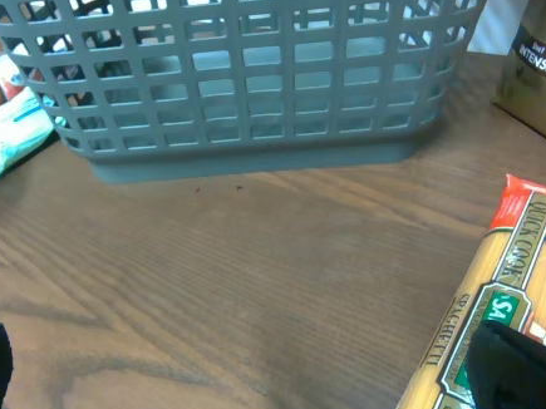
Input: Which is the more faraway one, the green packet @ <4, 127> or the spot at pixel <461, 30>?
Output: The green packet @ <4, 127> sits farther back.
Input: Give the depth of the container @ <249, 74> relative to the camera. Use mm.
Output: Somewhere near 301 millimeters.
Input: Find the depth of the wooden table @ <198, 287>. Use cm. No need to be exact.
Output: Estimated at 29 centimeters.
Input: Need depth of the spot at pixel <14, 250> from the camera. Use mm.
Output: The depth is 330 millimeters.
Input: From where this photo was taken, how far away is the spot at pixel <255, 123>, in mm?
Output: Close to 336 millimeters.
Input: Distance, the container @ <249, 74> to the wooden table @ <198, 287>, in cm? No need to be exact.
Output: ~16 centimeters
